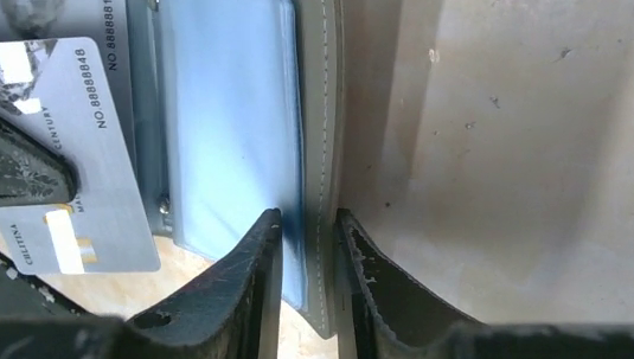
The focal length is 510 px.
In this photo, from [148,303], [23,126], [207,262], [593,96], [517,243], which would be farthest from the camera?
[148,303]

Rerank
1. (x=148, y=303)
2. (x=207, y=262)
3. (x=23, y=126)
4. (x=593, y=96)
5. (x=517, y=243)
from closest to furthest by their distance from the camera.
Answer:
(x=593, y=96), (x=517, y=243), (x=23, y=126), (x=207, y=262), (x=148, y=303)

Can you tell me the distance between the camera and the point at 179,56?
0.511 feet

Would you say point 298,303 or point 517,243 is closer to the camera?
point 517,243

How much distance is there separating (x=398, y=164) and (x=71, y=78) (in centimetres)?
9.9

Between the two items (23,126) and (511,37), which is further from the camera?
(23,126)

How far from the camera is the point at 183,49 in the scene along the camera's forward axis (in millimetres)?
154

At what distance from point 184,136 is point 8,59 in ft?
0.18

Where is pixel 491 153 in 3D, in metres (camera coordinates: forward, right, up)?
(0.123, 0.042, 0.006)

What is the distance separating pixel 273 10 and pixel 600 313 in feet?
0.35

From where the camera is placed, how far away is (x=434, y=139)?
5.08 inches

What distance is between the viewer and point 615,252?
11.6 centimetres

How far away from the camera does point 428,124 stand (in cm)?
12.9

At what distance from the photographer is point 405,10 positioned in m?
0.12

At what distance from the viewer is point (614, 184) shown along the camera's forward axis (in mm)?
111

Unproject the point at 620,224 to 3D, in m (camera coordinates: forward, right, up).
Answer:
(0.113, 0.067, -0.010)

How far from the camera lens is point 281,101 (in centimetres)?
13.5

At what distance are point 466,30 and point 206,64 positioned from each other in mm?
75

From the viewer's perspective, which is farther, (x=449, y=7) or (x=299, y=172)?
(x=299, y=172)

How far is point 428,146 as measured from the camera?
0.429 ft

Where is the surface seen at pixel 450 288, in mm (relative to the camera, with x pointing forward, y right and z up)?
(143, 37, -30)

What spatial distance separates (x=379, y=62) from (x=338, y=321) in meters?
0.07
